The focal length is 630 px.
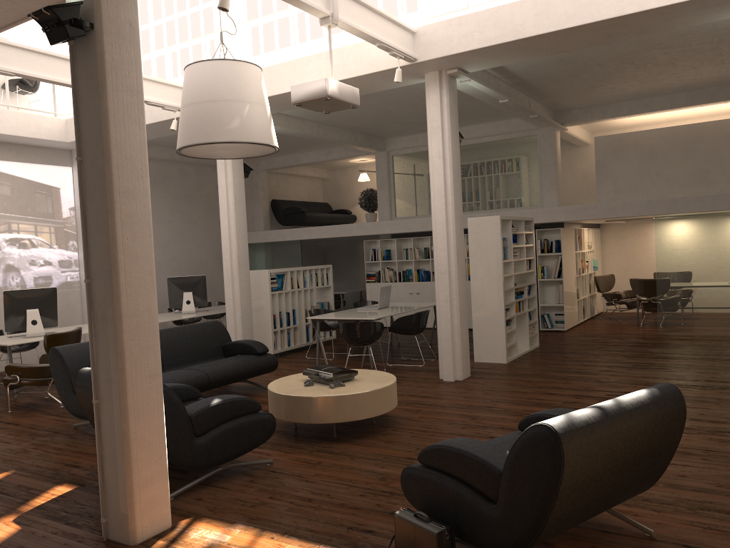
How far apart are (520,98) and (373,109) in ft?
10.4

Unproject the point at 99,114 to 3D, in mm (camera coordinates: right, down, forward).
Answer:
(-2007, -1204, 4778)

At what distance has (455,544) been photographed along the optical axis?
4.64 m

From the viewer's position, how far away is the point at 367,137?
17.1 meters

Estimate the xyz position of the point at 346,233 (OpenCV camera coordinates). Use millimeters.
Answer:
(-532, -1135, 17815)

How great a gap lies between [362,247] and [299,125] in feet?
30.0

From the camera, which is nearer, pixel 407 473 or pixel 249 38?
pixel 407 473

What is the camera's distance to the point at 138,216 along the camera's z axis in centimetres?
499

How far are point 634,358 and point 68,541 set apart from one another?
9.64 m

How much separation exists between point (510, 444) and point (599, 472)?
1.16 m

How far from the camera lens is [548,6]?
333 inches

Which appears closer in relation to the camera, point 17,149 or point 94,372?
point 94,372

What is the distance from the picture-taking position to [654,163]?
48.7 ft

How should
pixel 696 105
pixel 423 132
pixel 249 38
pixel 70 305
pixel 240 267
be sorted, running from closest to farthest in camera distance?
1. pixel 249 38
2. pixel 240 267
3. pixel 696 105
4. pixel 70 305
5. pixel 423 132

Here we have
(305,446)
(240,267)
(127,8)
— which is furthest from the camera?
(240,267)

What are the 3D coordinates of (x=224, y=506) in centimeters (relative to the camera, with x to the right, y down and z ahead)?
(-124, 205, 559)

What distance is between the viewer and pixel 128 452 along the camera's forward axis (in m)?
4.87

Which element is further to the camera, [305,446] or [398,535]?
[305,446]

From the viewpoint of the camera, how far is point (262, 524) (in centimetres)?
517

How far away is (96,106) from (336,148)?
14.4 metres

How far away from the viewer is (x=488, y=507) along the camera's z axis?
4044 millimetres

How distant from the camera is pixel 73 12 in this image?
4.65 m

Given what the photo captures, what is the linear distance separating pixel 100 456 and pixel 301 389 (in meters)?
2.89
